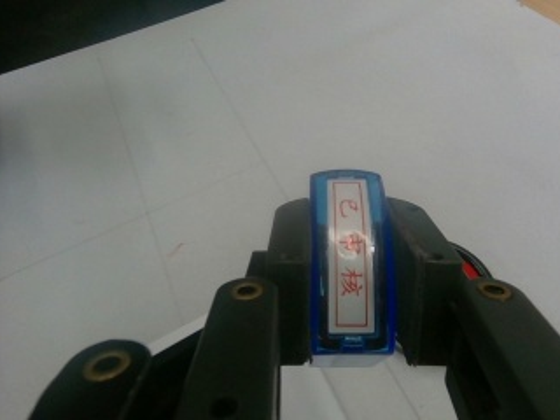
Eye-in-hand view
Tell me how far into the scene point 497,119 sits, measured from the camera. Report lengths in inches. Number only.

10.8

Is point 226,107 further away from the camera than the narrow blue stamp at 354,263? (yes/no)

Yes

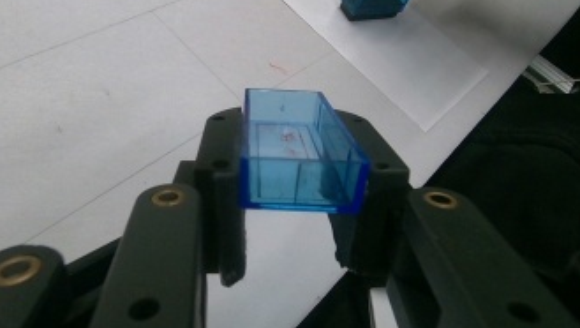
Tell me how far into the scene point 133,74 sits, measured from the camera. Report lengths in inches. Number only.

8.5

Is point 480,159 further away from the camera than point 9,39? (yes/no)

Yes

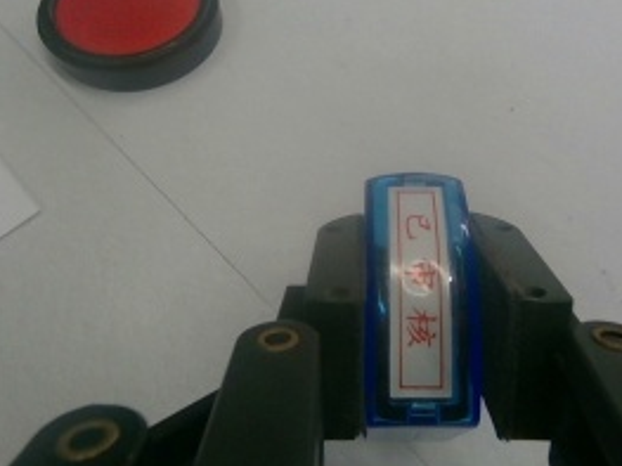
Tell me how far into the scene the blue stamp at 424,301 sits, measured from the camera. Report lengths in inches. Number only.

3.5

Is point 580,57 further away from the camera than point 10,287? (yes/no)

Yes

